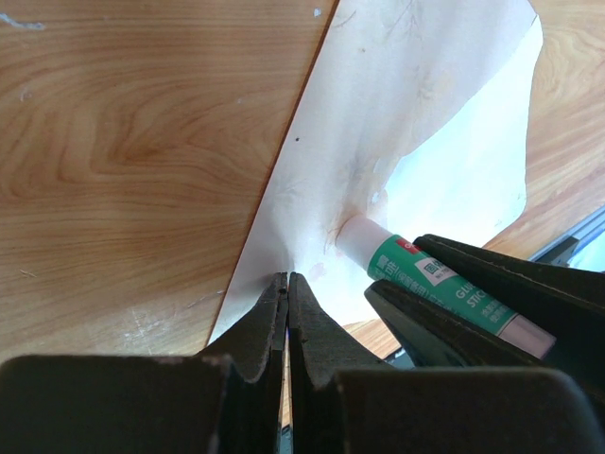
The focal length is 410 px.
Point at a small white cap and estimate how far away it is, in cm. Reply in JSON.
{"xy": [361, 236], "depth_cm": 15.5}
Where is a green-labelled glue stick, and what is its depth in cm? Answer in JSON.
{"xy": [395, 262], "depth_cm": 14.4}
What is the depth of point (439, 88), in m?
0.156
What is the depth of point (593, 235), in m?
0.581
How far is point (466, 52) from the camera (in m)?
0.156
